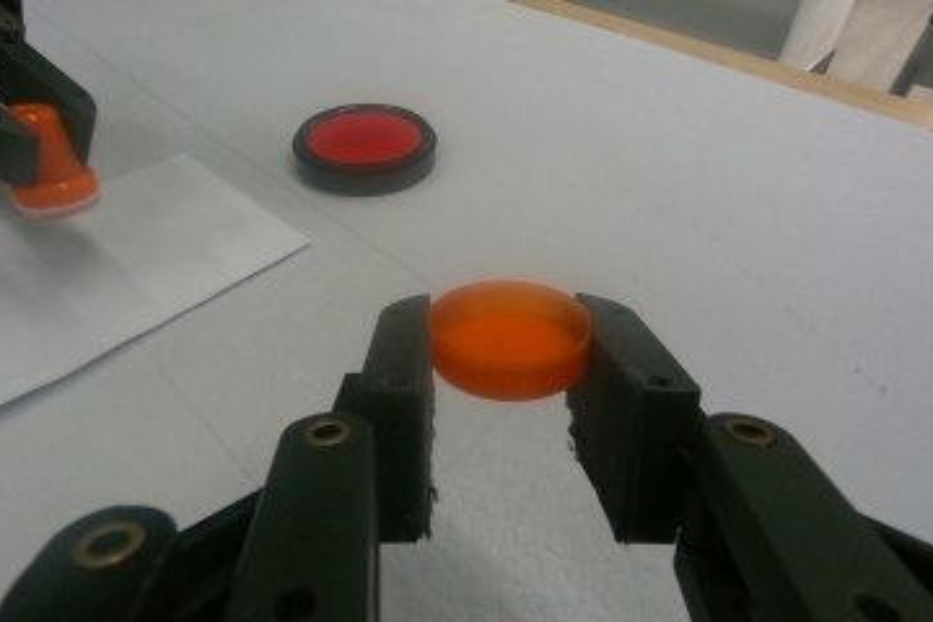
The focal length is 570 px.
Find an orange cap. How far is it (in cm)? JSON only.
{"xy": [63, 195], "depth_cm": 18.8}
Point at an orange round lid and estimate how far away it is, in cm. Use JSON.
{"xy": [504, 369], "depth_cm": 8.5}
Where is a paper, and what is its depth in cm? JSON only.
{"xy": [32, 294], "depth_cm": 20.6}
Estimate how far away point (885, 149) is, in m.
0.299
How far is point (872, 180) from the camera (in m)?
0.276
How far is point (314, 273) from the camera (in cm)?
21.8
